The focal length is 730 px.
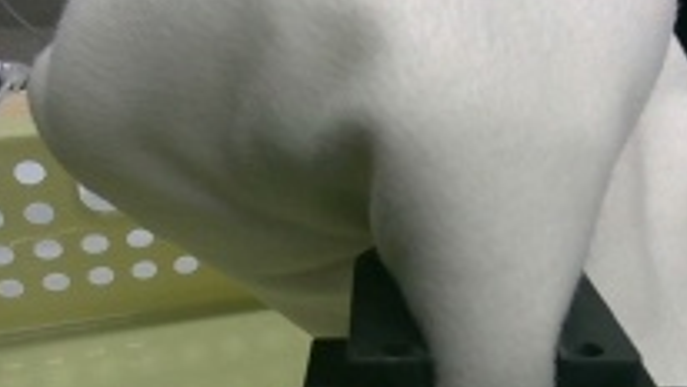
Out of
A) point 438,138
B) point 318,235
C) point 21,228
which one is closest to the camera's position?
point 438,138

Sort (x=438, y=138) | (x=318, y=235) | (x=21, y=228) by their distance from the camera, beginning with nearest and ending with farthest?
1. (x=438, y=138)
2. (x=318, y=235)
3. (x=21, y=228)

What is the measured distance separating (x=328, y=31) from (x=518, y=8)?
0.020 metres

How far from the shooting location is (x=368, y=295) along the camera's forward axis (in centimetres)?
8.6

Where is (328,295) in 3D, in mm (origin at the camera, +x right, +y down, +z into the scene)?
(-2, 16, 116)

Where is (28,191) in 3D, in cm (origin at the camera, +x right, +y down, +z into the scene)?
(-10.0, 0.0, 23.9)

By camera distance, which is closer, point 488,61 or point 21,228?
point 488,61

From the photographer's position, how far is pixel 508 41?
0.242ft

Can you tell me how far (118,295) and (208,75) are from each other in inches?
8.28

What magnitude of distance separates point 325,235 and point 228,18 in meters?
0.032

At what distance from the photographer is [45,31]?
1770 mm

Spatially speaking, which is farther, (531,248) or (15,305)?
(15,305)

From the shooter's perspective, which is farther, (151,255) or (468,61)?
(151,255)

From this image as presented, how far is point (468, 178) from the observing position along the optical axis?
7.1 cm

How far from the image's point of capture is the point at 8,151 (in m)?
0.230

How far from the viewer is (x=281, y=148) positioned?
0.082 m

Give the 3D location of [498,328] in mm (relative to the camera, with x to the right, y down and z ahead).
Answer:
(16, 14, 72)

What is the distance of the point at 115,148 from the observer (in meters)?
0.091

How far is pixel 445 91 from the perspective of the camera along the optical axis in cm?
7.0

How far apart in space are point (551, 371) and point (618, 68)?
0.034 meters

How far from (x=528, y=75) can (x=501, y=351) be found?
0.093 feet

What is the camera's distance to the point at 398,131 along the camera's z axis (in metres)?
0.071

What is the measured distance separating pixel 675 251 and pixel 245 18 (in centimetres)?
9.1
